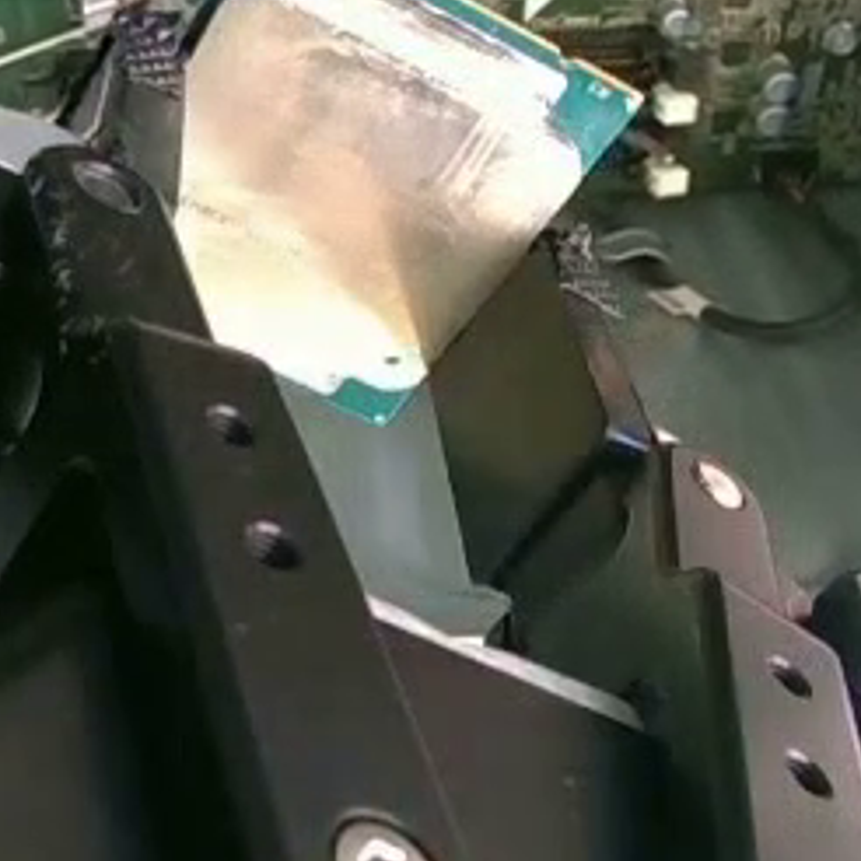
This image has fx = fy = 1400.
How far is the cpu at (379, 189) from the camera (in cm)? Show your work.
True size ~ 4.1 cm
Edge pixels: (183, 83), (513, 262)
Size in the image = sqrt((513 - 183)**2 + (262 - 83)**2) = 375 px
Depth = focal length * true size / size in the image = 1400 * 4.1 / 375 = 15.3 cm
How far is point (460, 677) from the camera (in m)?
0.086
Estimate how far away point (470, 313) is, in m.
0.154
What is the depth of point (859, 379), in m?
0.296
